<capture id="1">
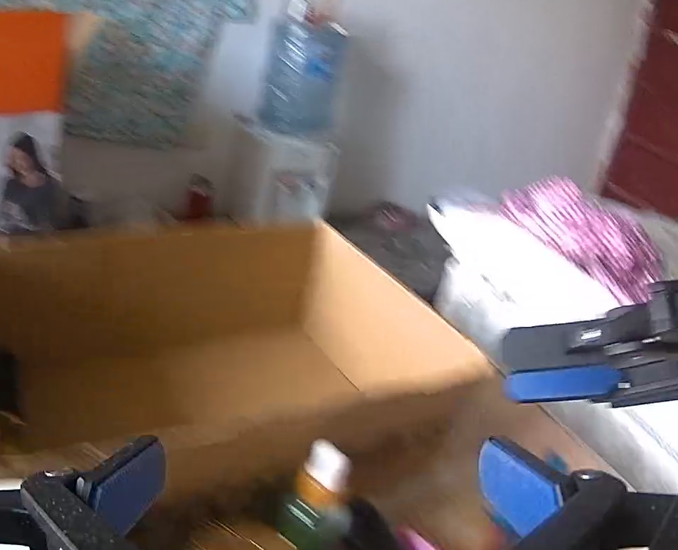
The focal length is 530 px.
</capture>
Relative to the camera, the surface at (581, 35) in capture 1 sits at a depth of 241 cm.
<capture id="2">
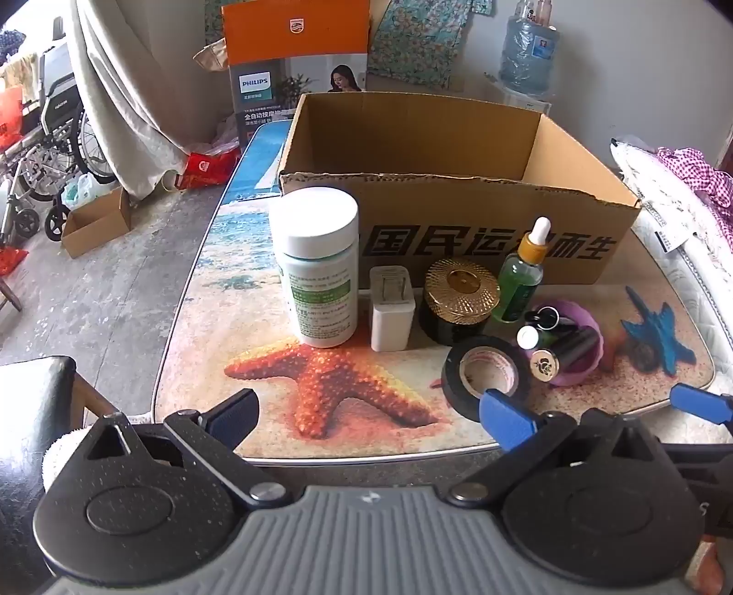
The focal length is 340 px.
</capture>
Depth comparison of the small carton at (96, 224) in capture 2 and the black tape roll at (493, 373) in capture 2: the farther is the small carton.
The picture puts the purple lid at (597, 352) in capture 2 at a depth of 24 cm.
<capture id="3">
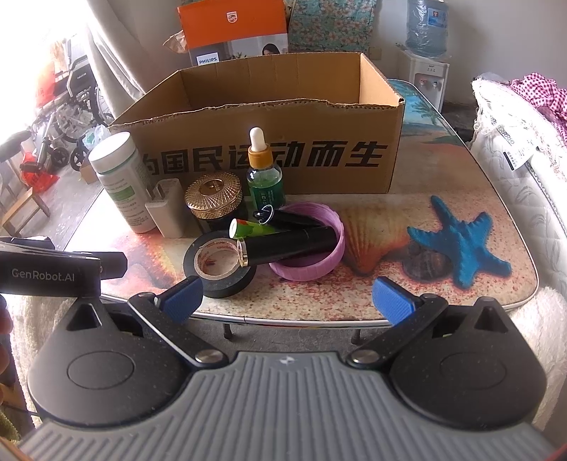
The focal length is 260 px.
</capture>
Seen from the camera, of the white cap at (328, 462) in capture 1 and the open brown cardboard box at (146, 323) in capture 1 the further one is the open brown cardboard box.
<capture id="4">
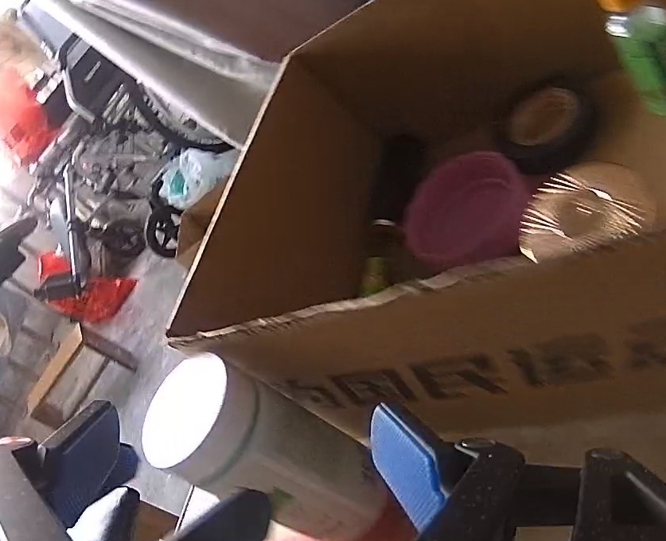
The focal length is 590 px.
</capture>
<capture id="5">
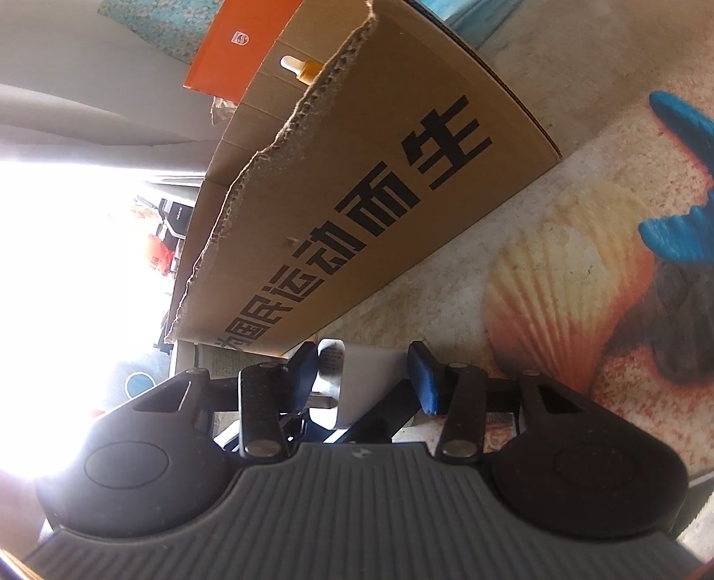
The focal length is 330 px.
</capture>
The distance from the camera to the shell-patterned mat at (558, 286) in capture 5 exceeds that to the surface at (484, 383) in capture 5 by 4 cm.
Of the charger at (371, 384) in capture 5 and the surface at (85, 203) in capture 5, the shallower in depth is the charger at (371, 384) in capture 5.
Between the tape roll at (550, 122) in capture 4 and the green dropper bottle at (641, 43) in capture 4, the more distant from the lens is the tape roll.
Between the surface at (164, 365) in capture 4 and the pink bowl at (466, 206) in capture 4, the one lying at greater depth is the surface at (164, 365) in capture 4.
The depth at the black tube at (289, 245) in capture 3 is 21 cm.
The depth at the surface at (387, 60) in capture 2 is 137 cm.
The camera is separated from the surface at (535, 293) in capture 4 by 16 cm.
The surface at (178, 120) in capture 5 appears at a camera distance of 122 cm.
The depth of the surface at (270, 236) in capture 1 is 47 cm.
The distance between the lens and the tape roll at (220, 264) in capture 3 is 25 cm.
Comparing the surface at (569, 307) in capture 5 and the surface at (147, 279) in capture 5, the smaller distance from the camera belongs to the surface at (569, 307) in capture 5.
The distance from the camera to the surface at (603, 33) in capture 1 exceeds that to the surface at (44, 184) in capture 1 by 147 cm.
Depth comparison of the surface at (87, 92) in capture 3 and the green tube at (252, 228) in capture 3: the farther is the surface at (87, 92) in capture 3.
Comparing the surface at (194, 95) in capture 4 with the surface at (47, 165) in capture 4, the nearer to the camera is the surface at (194, 95) in capture 4.
